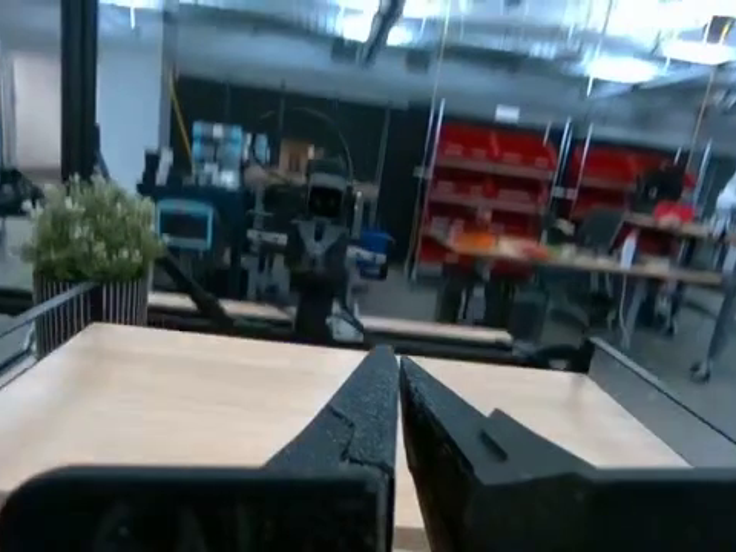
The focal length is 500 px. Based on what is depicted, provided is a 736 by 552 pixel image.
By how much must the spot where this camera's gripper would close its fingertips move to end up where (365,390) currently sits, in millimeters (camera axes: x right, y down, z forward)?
(-5, 0, -28)

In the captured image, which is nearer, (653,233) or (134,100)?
(134,100)

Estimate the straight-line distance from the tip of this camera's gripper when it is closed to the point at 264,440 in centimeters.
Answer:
13.8

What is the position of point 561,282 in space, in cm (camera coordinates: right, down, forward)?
(144.7, 5.2, 378.7)

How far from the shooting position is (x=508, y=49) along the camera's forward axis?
3695 mm

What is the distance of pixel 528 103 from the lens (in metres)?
3.817

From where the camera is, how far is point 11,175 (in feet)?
2.235

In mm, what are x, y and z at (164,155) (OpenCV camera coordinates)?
(-1100, -650, 2611)

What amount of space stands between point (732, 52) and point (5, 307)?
486.4 cm

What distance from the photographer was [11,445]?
189 millimetres

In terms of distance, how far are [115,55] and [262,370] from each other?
3.305 metres

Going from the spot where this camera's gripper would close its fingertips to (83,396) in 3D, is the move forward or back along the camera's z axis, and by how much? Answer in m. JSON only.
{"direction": "forward", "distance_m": 0.124}

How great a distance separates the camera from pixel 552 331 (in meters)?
3.575

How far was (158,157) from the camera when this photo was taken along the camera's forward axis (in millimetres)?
2587

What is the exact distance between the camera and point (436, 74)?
360.8 cm

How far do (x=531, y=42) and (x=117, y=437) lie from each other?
4159 mm

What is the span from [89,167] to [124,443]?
0.566 meters

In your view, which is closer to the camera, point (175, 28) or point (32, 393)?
point (32, 393)

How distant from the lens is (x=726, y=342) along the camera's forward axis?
3172mm

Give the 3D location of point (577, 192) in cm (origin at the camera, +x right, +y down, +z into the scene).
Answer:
(165.4, -66.3, 401.5)

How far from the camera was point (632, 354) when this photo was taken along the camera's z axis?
333.0cm

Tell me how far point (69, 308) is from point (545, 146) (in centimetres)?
391.0

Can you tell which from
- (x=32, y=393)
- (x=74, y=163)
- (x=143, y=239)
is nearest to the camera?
(x=32, y=393)

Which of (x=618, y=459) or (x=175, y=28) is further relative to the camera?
(x=175, y=28)

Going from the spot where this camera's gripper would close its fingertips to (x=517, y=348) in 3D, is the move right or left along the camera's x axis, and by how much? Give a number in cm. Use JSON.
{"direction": "right", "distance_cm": 23.2}

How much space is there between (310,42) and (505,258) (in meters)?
1.966

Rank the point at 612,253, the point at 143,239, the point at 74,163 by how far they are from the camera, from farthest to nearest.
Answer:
the point at 612,253 → the point at 74,163 → the point at 143,239
